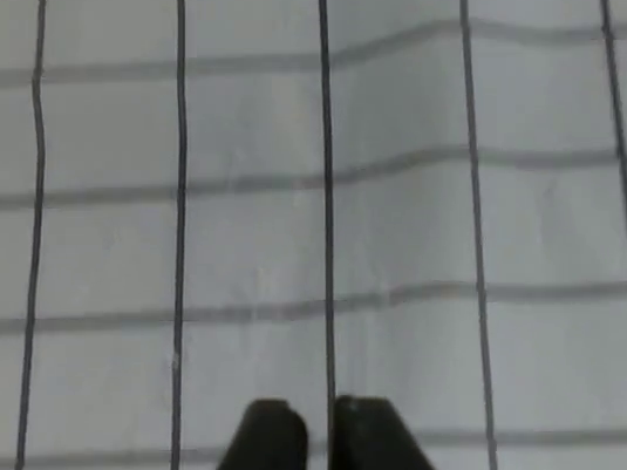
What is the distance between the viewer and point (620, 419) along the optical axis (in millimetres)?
305

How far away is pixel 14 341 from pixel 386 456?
0.828ft

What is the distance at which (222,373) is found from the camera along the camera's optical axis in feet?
1.05

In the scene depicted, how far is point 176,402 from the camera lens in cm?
32.0

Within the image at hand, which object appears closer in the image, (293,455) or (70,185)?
(293,455)

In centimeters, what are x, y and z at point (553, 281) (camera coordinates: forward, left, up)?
(31.7, -7.2, -1.4)

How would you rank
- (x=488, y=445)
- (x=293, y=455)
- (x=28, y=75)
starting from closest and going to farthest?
(x=293, y=455), (x=488, y=445), (x=28, y=75)

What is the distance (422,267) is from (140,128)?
10.5cm

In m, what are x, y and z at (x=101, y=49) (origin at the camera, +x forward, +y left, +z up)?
(0.357, 0.072, 0.063)

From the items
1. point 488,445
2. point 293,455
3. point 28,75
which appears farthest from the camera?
point 28,75

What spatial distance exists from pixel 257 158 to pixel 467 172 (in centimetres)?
6.8

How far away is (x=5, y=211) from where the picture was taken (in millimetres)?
344

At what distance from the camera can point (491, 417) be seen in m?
0.31

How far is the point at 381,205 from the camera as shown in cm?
32.6

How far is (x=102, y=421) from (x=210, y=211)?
0.239ft

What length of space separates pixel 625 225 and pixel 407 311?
0.233 feet

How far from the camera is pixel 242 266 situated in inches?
13.00

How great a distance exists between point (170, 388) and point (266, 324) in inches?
1.38

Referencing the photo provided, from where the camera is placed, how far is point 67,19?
36.2 cm

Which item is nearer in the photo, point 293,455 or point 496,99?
point 293,455

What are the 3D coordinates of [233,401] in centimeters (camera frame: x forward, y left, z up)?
(31.8, 2.4, -5.0)

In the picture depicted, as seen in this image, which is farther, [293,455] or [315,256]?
[315,256]

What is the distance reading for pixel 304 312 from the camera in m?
0.32
